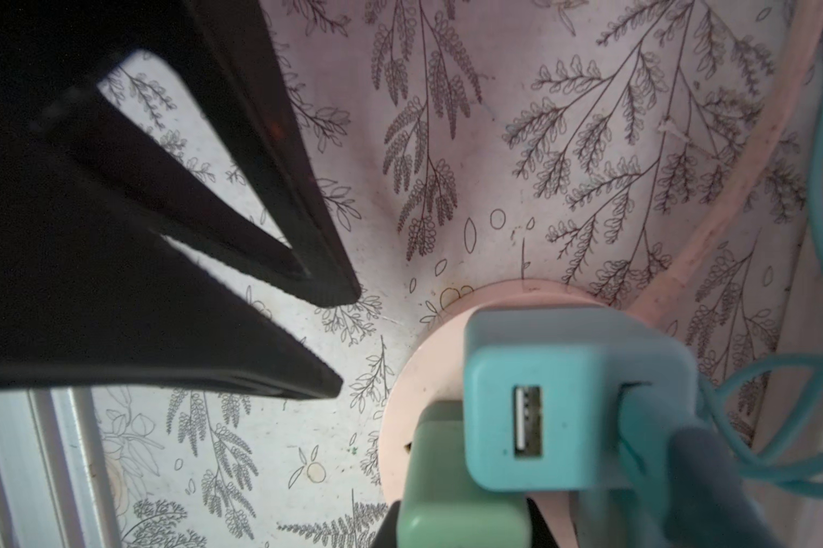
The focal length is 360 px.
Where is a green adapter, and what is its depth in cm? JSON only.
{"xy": [460, 522], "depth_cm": 6.6}
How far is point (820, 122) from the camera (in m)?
0.119
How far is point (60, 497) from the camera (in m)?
0.155
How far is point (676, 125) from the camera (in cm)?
12.2
